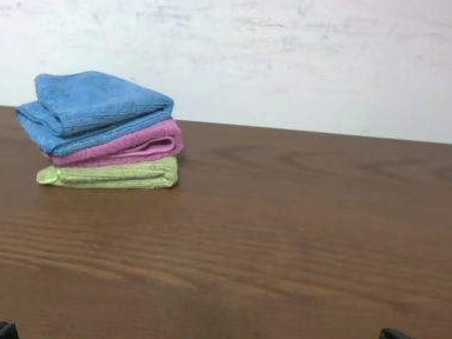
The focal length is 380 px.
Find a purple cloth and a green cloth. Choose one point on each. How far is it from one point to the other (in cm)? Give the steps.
Purple cloth: at (152, 144), depth ≈ 45.1 cm
Green cloth: at (150, 174), depth ≈ 43.2 cm
Gap in the image plane ≈ 3.8 cm
Depth gap = 45.1 − 43.2 = 1.9 cm
Distance = √(gap in the image plane² + depth gap²) = √(3.8² + 1.9²) = 4.2 cm
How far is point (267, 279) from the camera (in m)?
0.330
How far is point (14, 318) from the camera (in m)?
0.286
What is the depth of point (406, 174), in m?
0.494
